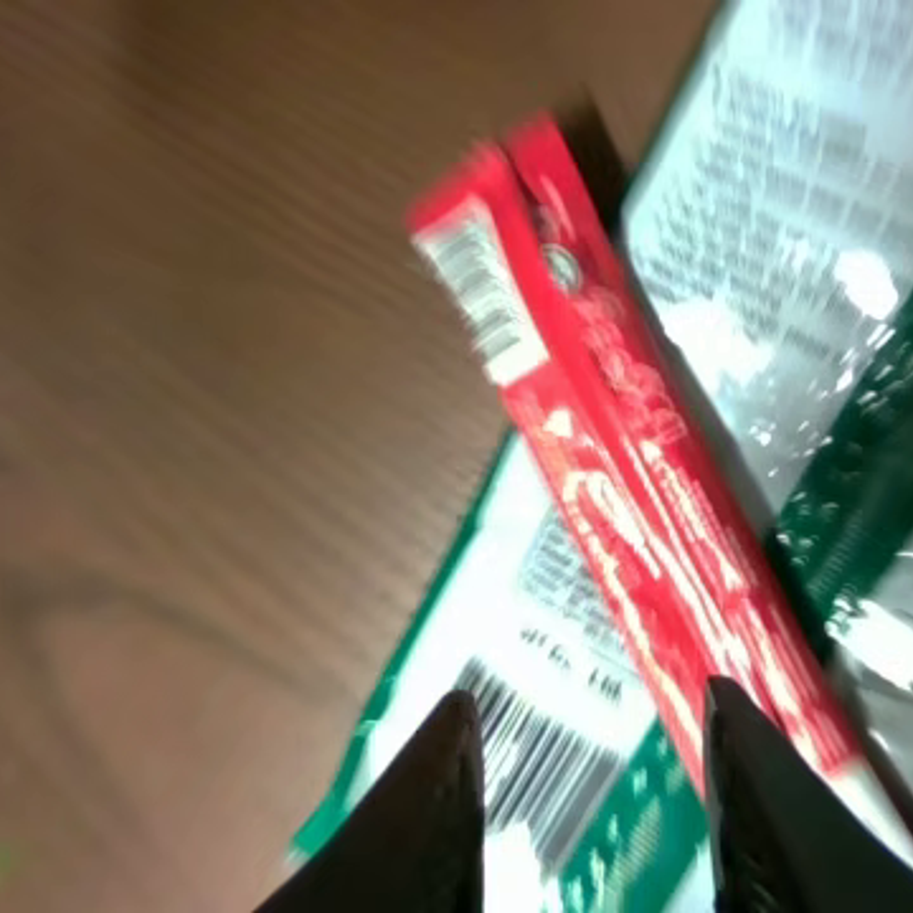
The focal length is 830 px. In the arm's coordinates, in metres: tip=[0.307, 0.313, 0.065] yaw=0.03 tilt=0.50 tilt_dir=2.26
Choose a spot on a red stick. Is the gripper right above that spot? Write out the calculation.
Red stick: pixel (630, 480)
Going straight down, the gripper lands at: (661, 648)
Offset right in the image ≈ -0.006 m
Offset up in the image ≈ 0.028 m
Image right, in the arm's axes = (cos(yaw), sin(yaw)) = (cos(0.03), sin(0.03)) = (1.000, 0.030)
Image up, in the arm's axes = (-sin(yaw), cos(yaw)) = (-0.030, 1.000)
Move = offset right * image right + offset up * image up = -0.006 * (1.000, 0.030) + 0.028 * (-0.030, 1.000) = (-0.007, 0.028) m
New position = tip + move = (0.307, 0.313) + (-0.007, 0.028) = (0.300, 0.341) m
Length of the move = sqrt((-0.007)^2 + 0.028^2) = 0.029 m
Lined up (within 0.02 m)? 0.029 >= 0.02, so no
